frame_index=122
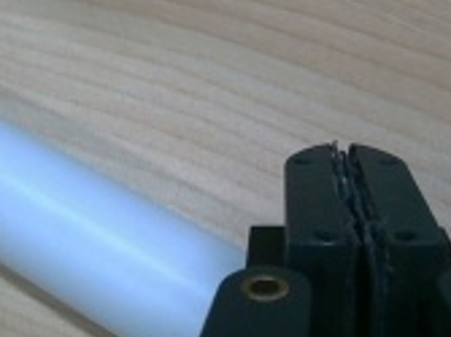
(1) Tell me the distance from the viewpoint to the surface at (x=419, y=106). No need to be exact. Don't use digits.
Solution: fourteen centimetres
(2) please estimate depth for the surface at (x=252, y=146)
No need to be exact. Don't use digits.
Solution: fourteen centimetres
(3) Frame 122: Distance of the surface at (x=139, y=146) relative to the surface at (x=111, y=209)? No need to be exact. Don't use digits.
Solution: three centimetres
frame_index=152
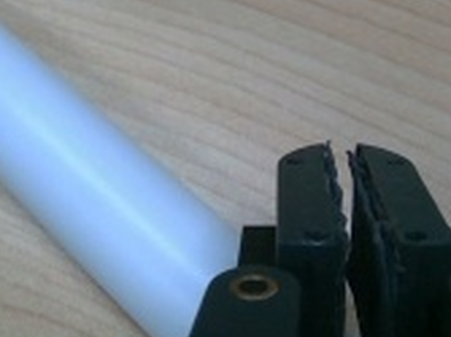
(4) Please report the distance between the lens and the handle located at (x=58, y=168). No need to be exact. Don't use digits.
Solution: thirteen centimetres
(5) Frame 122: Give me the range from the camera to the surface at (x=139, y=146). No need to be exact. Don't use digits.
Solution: fourteen centimetres
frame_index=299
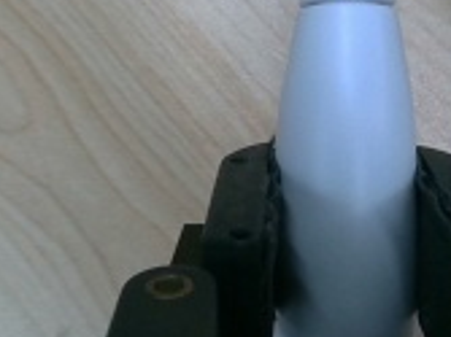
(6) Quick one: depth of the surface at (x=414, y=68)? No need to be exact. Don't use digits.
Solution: thirteen centimetres
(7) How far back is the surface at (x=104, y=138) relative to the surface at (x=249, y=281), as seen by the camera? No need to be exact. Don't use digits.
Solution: six centimetres
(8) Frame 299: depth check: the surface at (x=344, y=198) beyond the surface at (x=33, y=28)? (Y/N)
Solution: N
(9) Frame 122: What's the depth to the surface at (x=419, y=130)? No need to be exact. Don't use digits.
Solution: fourteen centimetres
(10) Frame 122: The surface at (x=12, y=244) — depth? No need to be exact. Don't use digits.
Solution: twelve centimetres
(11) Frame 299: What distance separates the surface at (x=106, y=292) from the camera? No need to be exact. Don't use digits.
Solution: fourteen centimetres
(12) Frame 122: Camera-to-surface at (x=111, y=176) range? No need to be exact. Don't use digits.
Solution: fourteen centimetres
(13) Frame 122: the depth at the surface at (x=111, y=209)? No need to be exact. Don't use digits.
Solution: twelve centimetres
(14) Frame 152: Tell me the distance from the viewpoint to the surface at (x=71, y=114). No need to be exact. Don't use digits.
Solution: thirteen centimetres
